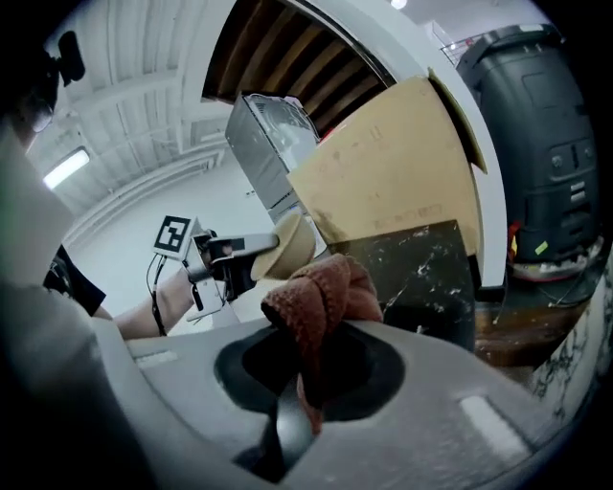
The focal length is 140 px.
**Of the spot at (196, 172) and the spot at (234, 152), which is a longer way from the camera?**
the spot at (196, 172)

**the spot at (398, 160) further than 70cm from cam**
nope

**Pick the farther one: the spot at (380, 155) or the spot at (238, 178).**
the spot at (238, 178)

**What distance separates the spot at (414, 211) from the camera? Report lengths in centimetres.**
about 33.7cm

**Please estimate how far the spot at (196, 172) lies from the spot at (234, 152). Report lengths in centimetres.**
about 169.1cm

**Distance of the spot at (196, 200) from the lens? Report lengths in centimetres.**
about 206.0cm

